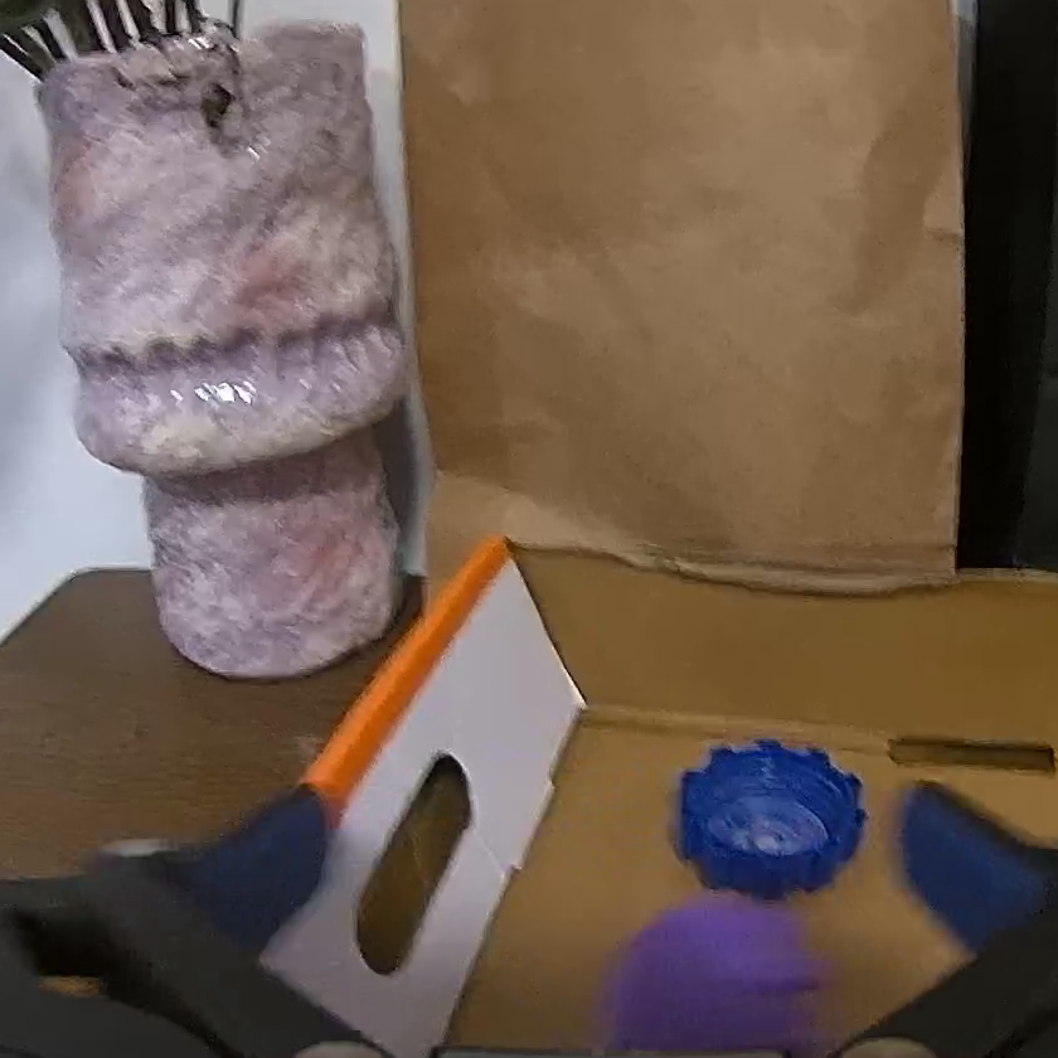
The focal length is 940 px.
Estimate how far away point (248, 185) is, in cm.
26.7
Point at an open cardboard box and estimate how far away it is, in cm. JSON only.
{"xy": [974, 660], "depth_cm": 29.0}
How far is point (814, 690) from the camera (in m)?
0.307
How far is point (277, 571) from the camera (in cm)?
34.1
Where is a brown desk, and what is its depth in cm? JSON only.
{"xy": [30, 679], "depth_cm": 35.5}
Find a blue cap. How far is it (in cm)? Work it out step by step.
Position in the image: (770, 814)
Edge pixels: (678, 800), (860, 839)
Size in pixels = √((860 - 678)² + (839 - 800)²) = 186 px
Real size ≈ 5.3 cm
Distance from the camera = focal length × real size / size in pixels = 940 × 5.3 / 186 = 26.8 cm
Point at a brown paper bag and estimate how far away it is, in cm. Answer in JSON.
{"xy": [684, 251], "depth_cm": 31.3}
